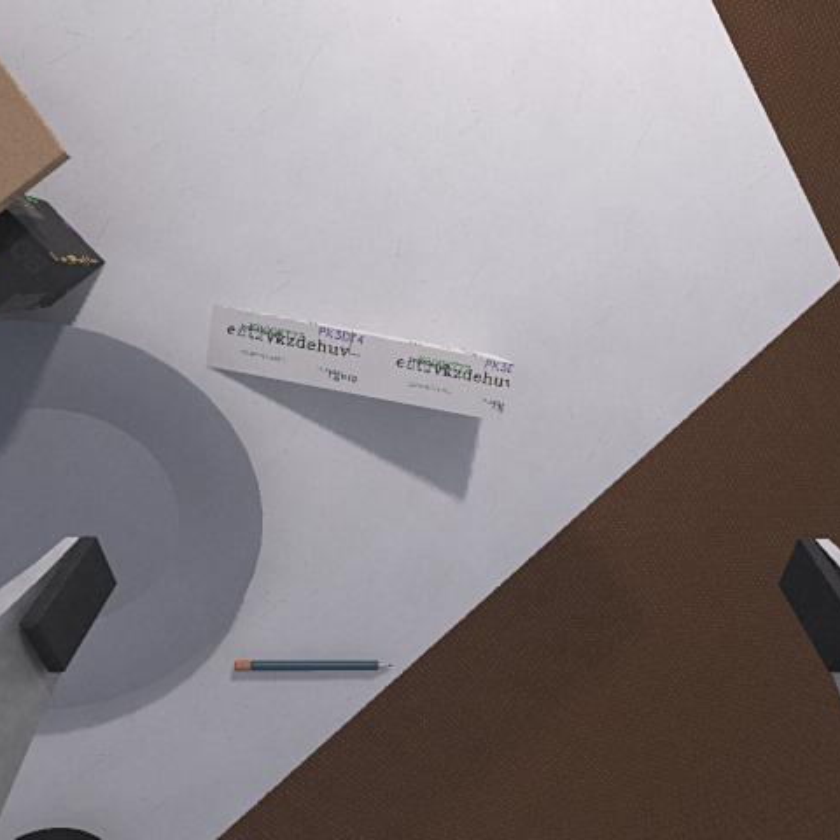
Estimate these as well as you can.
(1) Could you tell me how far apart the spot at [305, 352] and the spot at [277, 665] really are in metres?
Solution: 0.239
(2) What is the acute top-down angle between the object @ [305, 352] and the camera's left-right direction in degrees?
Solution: 11
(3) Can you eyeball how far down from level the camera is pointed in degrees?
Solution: 72
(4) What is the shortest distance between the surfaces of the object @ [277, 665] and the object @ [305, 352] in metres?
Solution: 0.214
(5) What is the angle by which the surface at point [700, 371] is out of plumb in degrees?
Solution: 90
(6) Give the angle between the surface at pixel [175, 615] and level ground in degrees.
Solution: 12
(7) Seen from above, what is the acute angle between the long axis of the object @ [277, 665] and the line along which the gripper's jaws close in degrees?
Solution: 10
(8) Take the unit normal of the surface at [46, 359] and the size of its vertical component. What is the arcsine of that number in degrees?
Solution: 79
